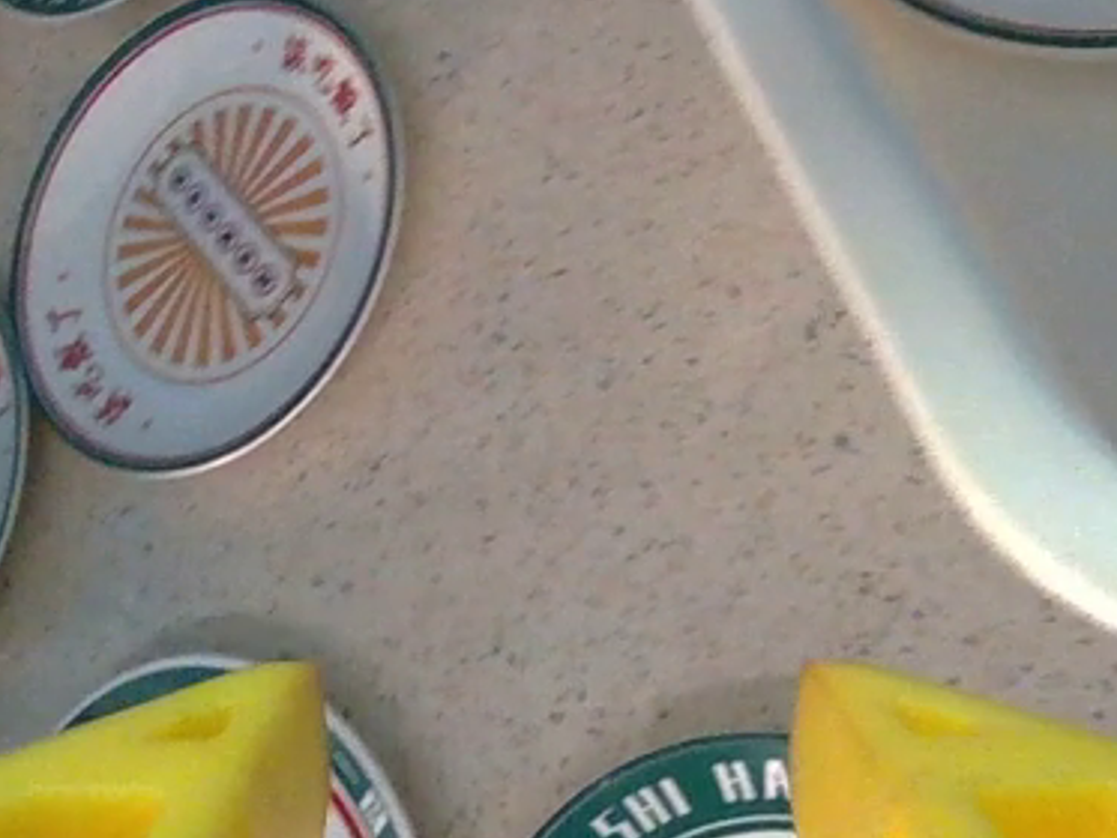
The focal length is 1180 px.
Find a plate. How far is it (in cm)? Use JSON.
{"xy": [208, 231], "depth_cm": 42.7}
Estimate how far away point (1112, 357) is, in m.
0.28
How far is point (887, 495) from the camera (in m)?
0.30
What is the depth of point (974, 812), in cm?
6.8
